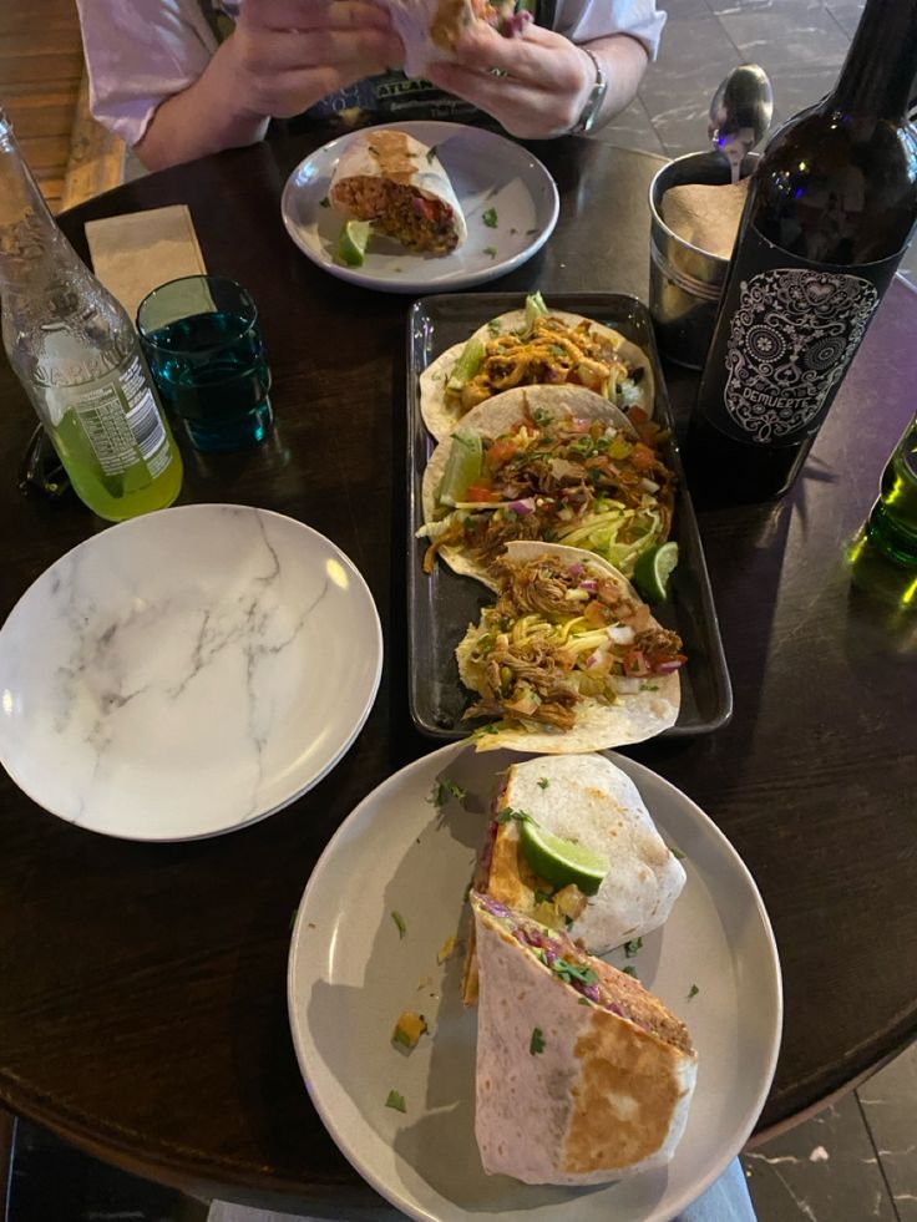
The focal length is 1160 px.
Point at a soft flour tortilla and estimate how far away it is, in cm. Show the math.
Location: (574, 1069)
Endpoints: (472, 895), (642, 1171)
Size in pixels = √((642 − 472)² + (1171 − 895)²) = 324 px
Real size ≈ 13.4 cm
Distance from the camera = focal length × real size ÷ size in pixels = 1160 × 13.4 ÷ 324 = 48.0 cm
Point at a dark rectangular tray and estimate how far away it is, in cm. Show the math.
Location: (467, 596)
Endpoints: (460, 293), (665, 734)
Size in pixels = √((665 − 460)² + (734 − 293)²) = 486 px
Real size ≈ 28.0 cm
Distance from the camera = focal length × real size ÷ size in pixels = 1160 × 28.0 ÷ 486 = 66.8 cm
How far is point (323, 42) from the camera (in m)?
0.823
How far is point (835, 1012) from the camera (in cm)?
53.6
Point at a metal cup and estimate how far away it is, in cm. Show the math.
Location: (687, 264)
Endpoints: (679, 364), (694, 155)
Size in pixels = √((694 − 679)² + (364 − 155)²) = 210 px
Real size ≈ 13.5 cm
Distance from the camera = focal length × real size ÷ size in pixels = 1160 × 13.5 ÷ 210 = 74.6 cm
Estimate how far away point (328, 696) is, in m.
0.606
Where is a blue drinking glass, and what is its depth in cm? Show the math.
Location: (208, 360)
Endpoints: (180, 279), (239, 449)
Size in pixels = √((239 − 180)² + (449 − 279)²) = 180 px
Real size ≈ 11.1 cm
Distance from the camera = focal length × real size ÷ size in pixels = 1160 × 11.1 ÷ 180 = 71.5 cm
